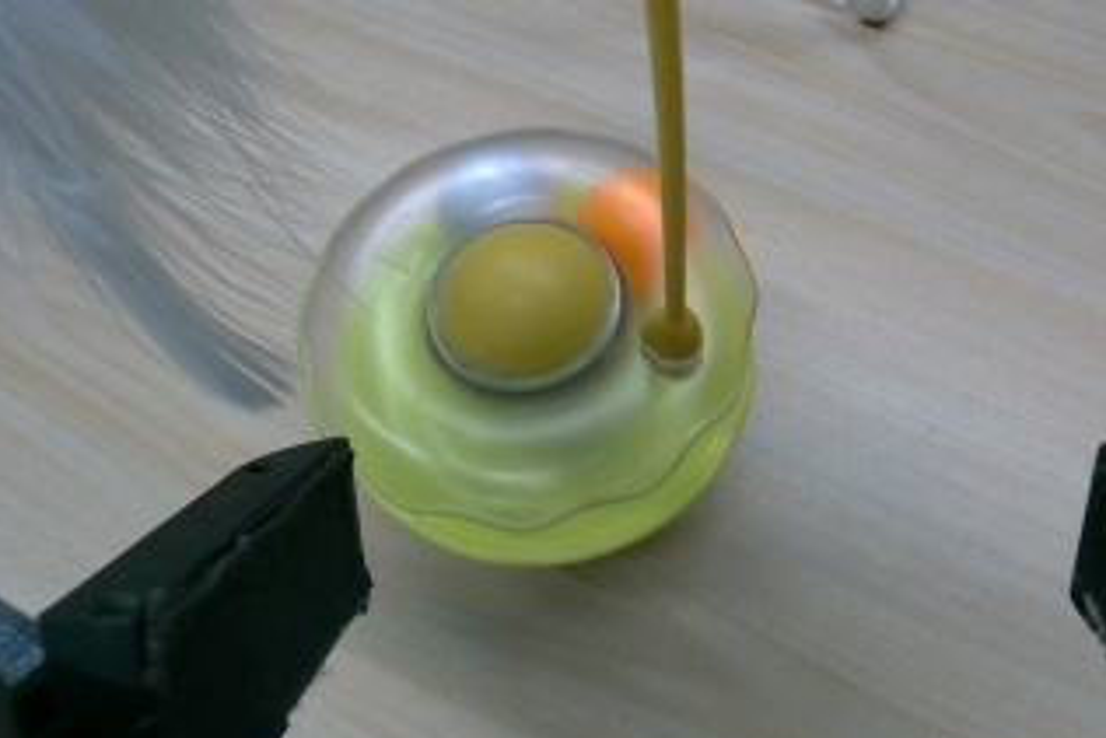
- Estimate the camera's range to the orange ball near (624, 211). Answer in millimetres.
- It's about 146 mm away.
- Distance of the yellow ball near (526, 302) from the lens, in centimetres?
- Around 13 cm.
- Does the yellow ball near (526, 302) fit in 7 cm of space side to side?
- yes
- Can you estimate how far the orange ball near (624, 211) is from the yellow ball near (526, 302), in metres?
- 0.03 m
